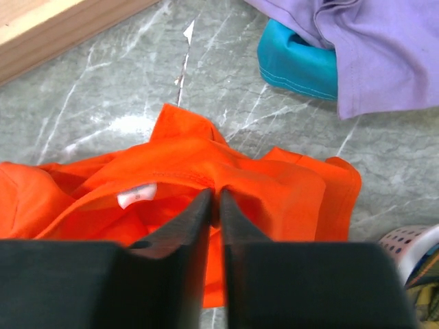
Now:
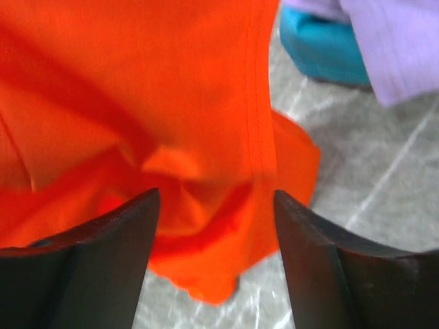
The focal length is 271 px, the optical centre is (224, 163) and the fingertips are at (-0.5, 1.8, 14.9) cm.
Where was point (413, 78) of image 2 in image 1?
[365, 101]
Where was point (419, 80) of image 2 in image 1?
[368, 103]
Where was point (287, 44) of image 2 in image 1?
[265, 54]
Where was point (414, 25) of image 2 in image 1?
[375, 64]
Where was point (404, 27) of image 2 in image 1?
[368, 64]
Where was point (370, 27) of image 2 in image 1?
[347, 58]
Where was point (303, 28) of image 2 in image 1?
[291, 45]
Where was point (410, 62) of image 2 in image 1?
[367, 90]
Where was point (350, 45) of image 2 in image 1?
[328, 67]
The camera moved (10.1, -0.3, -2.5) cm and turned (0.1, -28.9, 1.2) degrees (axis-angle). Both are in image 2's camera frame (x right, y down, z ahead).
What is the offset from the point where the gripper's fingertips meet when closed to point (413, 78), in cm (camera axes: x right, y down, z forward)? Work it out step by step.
Match in image 1: (365, 101)
Lens distortion: small
Without the rotation = (365, 101) rotated by (-0.1, 28.9, -1.2) degrees = (629, 58)
Disparity in x = 629 - 413 = 216 px
Pixels from centre = 629 - 224 = 405 px
Depth = (focal length * move right - pixels from centre * move ahead) / disparity = (271 * 10.1 - 405 * (-2.5)) / 216 = (2737.1 - (-1012.5)) / 216 = 3749.6 / 216 = 17.4 cm
Right of the camera: about 12.4 cm
Down from the camera: about -5.5 cm
Offset = (right, down, depth) - fingertips = (12.4, -5.5, 17.4) - (-0.5, 1.8, 14.9) = (12.9, -7.3, 2.5) cm
Between the fingers? no
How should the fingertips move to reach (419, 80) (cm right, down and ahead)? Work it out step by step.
Match in image 1: (368, 103)
Lens distortion: small
Without the rotation = (368, 103) rotated by (-0.1, 28.9, -1.2) degrees = (636, 60)
Disparity in x = 636 - 419 = 217 px
Pixels from centre = 636 - 224 = 412 px
Depth = (focal length * move right - pixels from centre * move ahead) / disparity = (271 * 10.1 - 412 * (-2.5)) / 217 = (2737.1 - (-1030)) / 217 = 3767.1 / 217 = 17.4 cm
Right of the camera: about 12.7 cm
Down from the camera: about -5.4 cm
Offset = (right, down, depth) - fingertips = (12.7, -5.4, 17.4) - (-0.5, 1.8, 14.9) = (13.2, -7.2, 2.5) cm
Between the fingers? no
